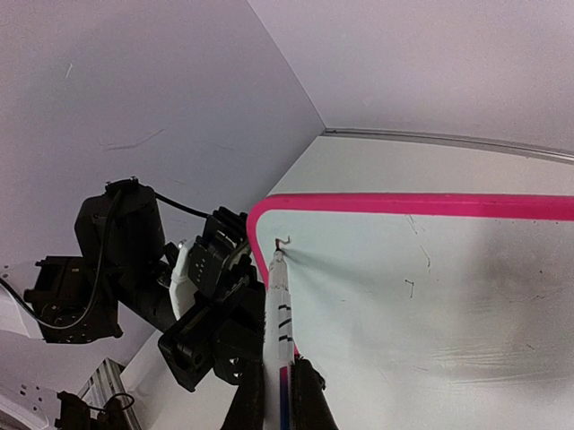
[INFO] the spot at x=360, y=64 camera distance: 0.53 m
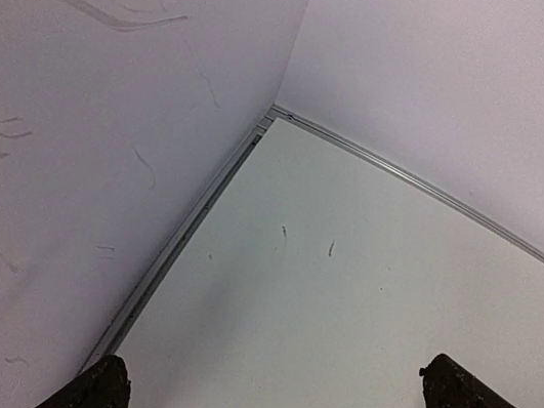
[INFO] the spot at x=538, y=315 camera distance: 0.44 m
